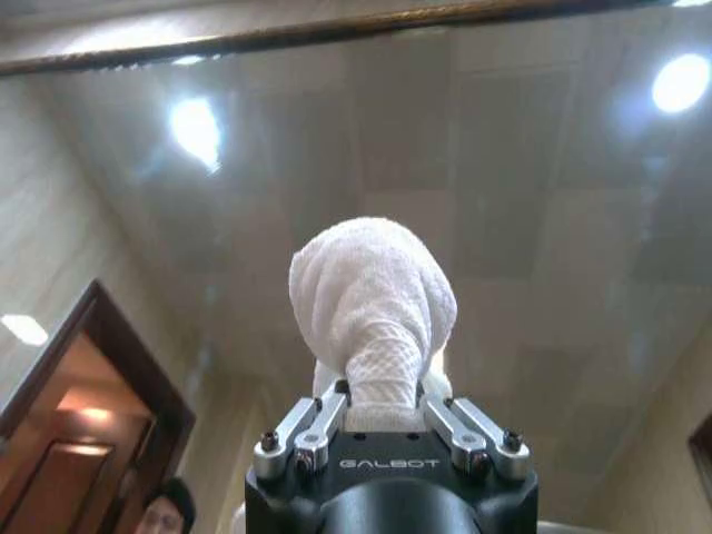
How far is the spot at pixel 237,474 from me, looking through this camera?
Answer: 60.0 in
